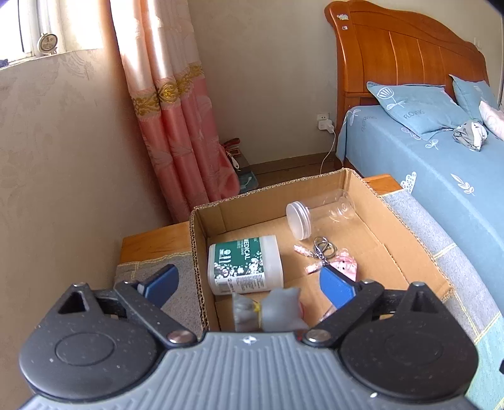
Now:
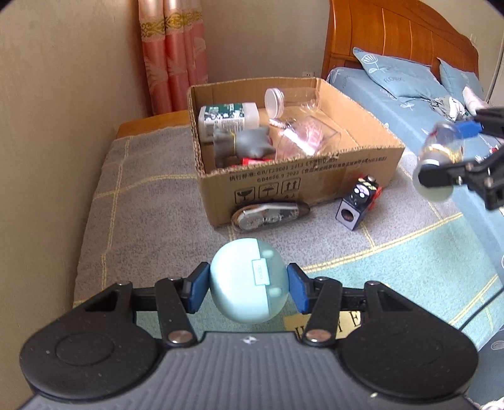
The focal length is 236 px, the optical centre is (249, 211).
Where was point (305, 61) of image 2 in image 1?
[318, 103]
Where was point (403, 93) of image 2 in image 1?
[425, 129]
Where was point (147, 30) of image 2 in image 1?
[139, 107]
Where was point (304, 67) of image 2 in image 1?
[318, 109]
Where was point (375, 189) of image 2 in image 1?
hidden
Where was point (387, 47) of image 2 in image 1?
[400, 75]
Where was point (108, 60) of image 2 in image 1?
[95, 163]
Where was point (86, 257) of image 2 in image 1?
out of view
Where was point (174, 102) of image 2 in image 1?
[184, 186]
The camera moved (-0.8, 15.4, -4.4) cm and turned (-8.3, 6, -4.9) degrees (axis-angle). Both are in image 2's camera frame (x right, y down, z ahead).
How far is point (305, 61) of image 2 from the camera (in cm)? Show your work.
Same point in image 1: (318, 103)
Lens distortion: too large to triangulate
Depth ≈ 121.4 cm
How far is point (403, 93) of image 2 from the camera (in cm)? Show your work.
Same point in image 1: (425, 129)
Lens distortion: too large to triangulate
Depth ≈ 85.8 cm
